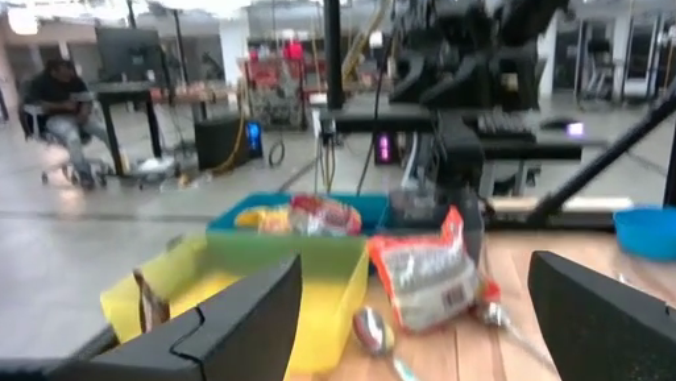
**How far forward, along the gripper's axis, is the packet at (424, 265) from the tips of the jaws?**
The along-axis distance from the fingertips to the packet at (424, 265) works out to 12.1 inches.

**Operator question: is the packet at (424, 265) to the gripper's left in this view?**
nope

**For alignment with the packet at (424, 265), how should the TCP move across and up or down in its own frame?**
To center the packet at (424, 265) on the tool axis, the gripper moves 1.5 inches to the right and 6.7 inches down.

